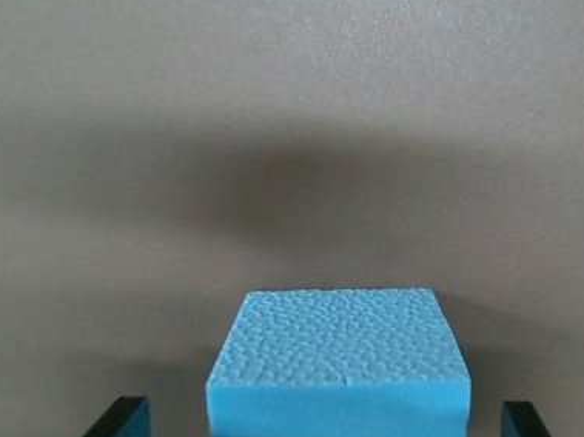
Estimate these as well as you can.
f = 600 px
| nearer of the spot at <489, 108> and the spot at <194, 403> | spot at <489, 108> |
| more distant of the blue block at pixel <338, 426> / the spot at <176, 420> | spot at <176, 420> |
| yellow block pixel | Not found |
